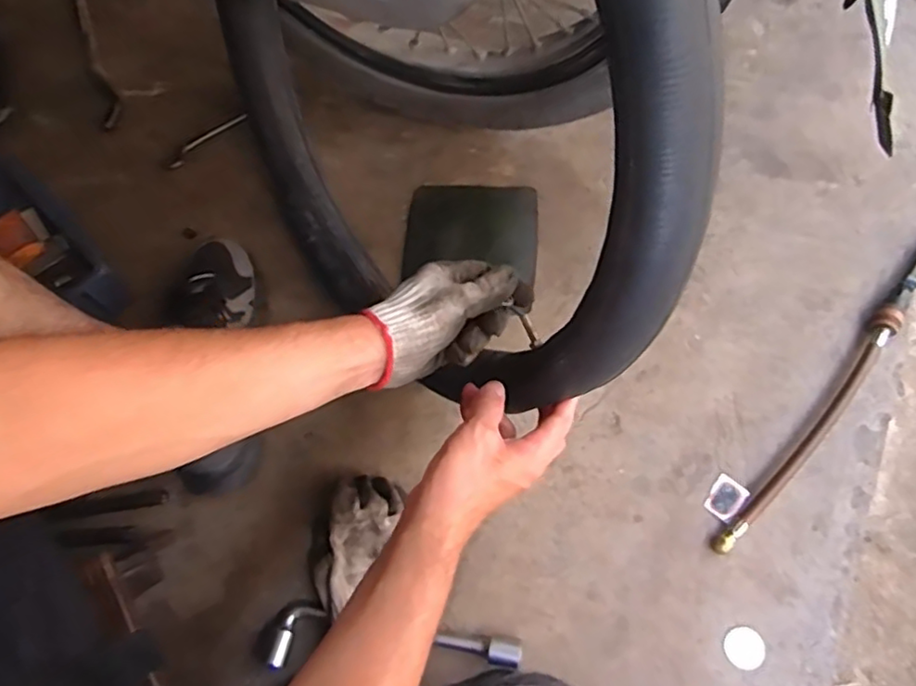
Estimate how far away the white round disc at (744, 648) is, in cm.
60.6
